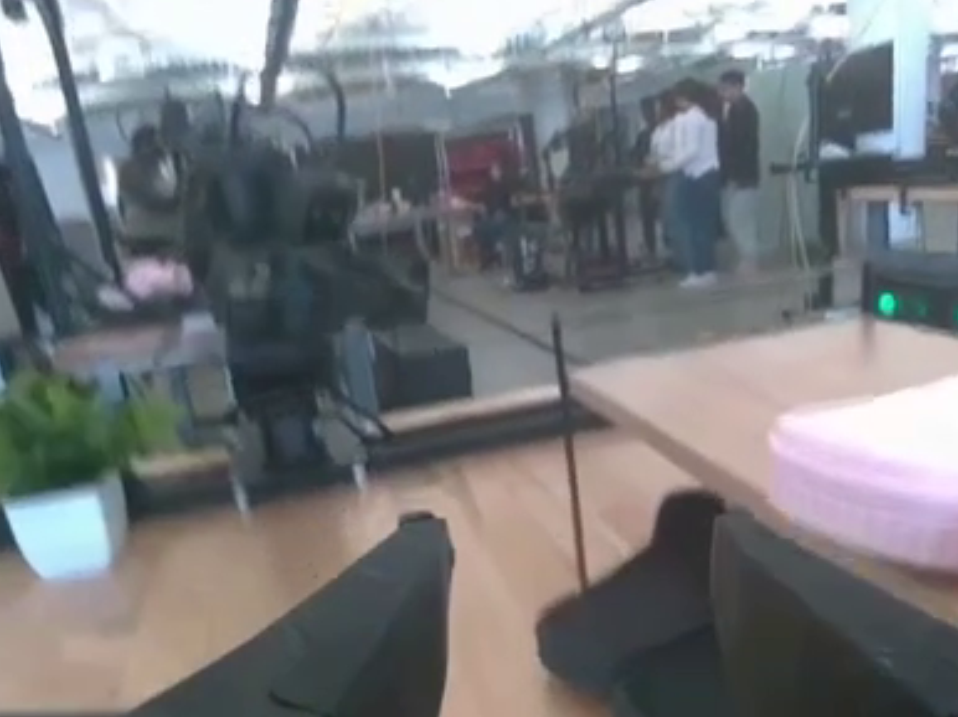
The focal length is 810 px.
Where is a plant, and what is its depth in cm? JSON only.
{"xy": [33, 440], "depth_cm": 55.8}
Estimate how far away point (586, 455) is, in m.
0.751
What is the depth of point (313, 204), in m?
0.614
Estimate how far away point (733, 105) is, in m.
3.943
